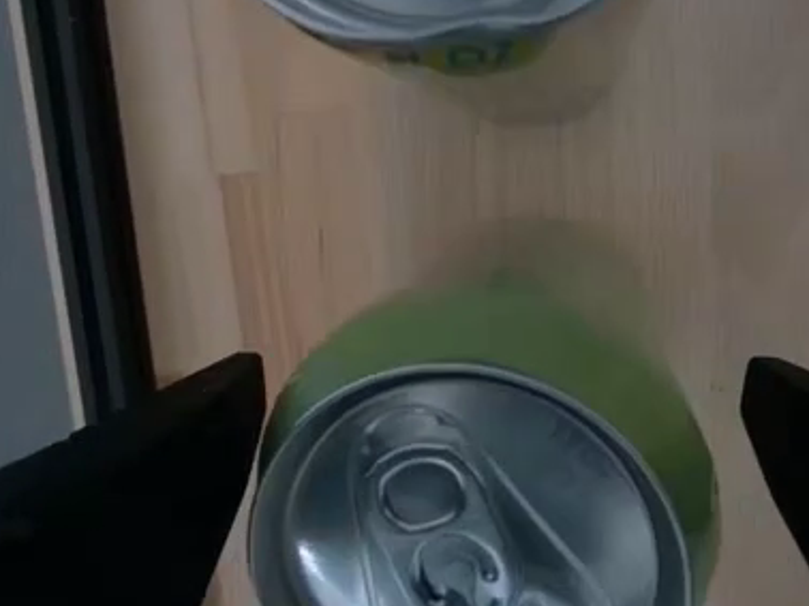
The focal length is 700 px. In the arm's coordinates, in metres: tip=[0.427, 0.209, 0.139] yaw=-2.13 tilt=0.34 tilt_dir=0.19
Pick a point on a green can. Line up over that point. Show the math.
Green can: pixel (467, 502)
Going straight down, the gripper lands at: (514, 391)
Error right in the picture ≈ -0.001 m
Error up in the picture ≈ -0.006 m
Picture right, in the arm's axes = (cos(yaw), sin(yaw)) = (cos(-2.13), sin(-2.13)) = (-0.531, -0.848)
Picture up, in the arm's axes = (-sin(yaw), cos(yaw)) = (0.848, -0.531)
Move = error right · picture right + error up · picture up = -0.001 · (-0.531, -0.848) + (-0.006) · (0.848, -0.531) = (-0.005, 0.004) m
Target = tip + move = (0.427, 0.209) + (-0.005, 0.004) = (0.422, 0.213) m
Distance to move = √((-0.005)² + 0.004²) = 0.006 m
Already lined up (within 0.02 m)? 0.006 < 0.02, so yes
